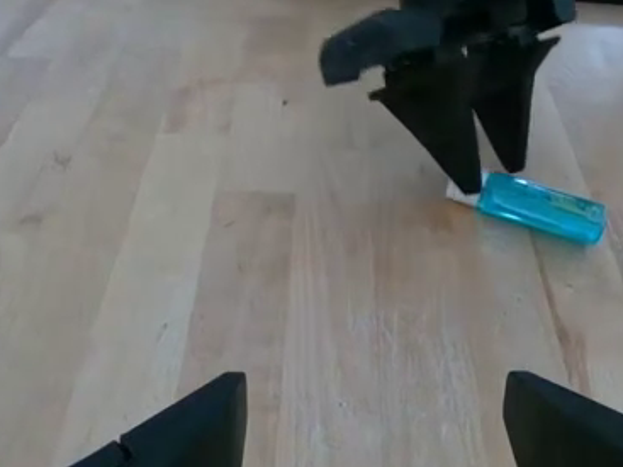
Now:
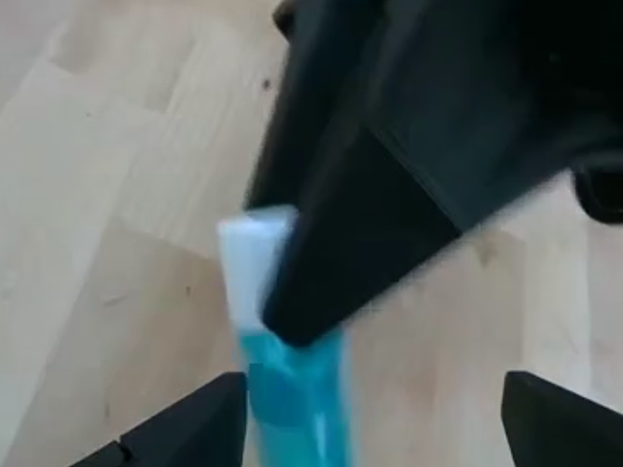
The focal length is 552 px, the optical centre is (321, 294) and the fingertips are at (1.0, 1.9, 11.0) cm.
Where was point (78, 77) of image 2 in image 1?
[180, 134]
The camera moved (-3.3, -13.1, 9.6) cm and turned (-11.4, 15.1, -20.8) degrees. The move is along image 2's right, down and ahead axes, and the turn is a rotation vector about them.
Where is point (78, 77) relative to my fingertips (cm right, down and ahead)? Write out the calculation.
In image 1: (180, 134)
Lens distortion: small
With the camera's turn undone = (180, 134) rotated by (11.4, -15.1, 20.8) degrees = (96, -95)
Disparity in y = -95 - 77 = -172 px
Pixels from centre = -95 - 294 = -389 px
Depth = (focal length * move down - pixels from centre * move ahead) / disparity = (552 * (-13.1) - (-389) * 9.6) / (-172) = (-7231.2 - (-3734.4)) / (-172) = -3496.8 / (-172) = 20.3 cm
Right of the camera = (x - centre x) * depth / focal length = (78 - 321) * 20.3 / 552 = -8.9 cm
Down from the camera = (y - centre y) * depth / focal length = (77 - 294) * 20.3 / 552 = -8.0 cm
From the fingertips = (right, down, depth) - fingertips = (-8.9, -8.0, 20.3) - (1.0, 1.9, 11.0) = (-9.9, -9.9, 9.3) cm
Would closing now pinch that exact spot? no
